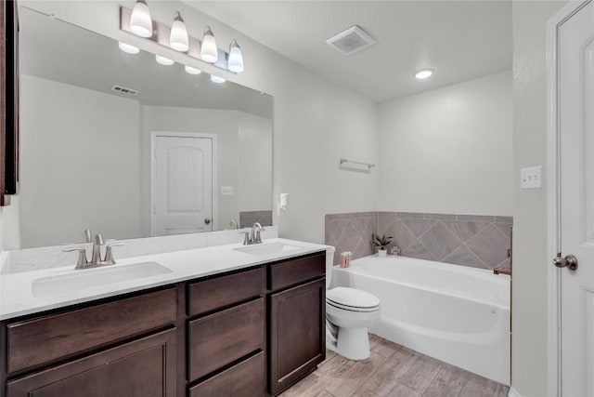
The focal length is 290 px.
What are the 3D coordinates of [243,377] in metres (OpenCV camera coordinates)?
(-0.28, 0.93, 1.52)

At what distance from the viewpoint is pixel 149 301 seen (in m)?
1.18

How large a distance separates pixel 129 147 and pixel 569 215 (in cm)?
229

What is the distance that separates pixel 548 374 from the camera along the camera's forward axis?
140 cm

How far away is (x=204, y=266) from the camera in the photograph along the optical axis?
146 centimetres

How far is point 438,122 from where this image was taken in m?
3.29

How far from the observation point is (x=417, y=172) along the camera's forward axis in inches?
136

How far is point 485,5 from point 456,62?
82 cm

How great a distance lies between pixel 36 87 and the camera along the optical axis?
4.66ft

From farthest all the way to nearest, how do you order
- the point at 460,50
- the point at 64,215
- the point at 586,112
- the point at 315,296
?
the point at 460,50 → the point at 315,296 → the point at 64,215 → the point at 586,112

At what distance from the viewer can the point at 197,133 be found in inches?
79.4

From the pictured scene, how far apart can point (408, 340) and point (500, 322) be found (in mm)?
700

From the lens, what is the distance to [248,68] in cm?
229

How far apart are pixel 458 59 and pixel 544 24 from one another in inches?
48.9

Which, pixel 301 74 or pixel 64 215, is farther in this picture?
pixel 301 74

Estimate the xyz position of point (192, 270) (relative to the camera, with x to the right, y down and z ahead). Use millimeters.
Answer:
(-498, 341, 1383)

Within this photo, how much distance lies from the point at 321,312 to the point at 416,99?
2.75 meters

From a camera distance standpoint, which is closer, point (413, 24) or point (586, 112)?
point (586, 112)

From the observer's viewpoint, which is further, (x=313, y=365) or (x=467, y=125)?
(x=467, y=125)

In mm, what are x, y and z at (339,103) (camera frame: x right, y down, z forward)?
(466, -1044, 3199)

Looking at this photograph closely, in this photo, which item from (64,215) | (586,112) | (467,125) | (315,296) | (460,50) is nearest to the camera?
(586,112)

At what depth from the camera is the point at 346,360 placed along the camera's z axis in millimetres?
2189

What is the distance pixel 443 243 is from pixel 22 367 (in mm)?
3407
